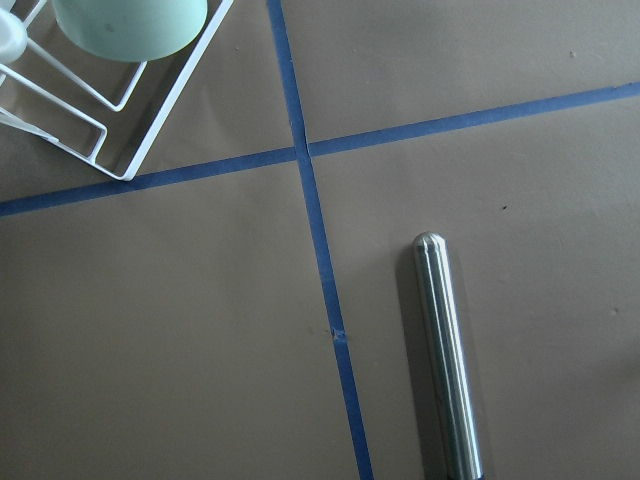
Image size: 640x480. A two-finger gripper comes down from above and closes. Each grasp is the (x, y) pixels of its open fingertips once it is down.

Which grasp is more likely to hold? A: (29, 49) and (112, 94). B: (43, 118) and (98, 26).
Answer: A

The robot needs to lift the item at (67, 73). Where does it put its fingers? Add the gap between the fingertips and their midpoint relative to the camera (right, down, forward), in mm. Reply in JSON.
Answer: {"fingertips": [[18, 29], [121, 116]], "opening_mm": 78, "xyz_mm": [-148, -101, 275]}

